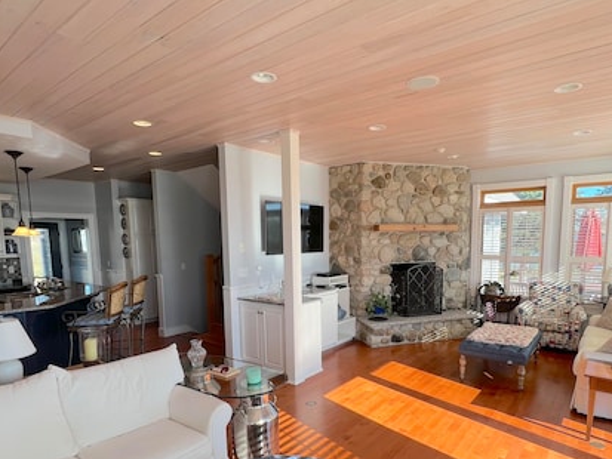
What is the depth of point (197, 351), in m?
2.951
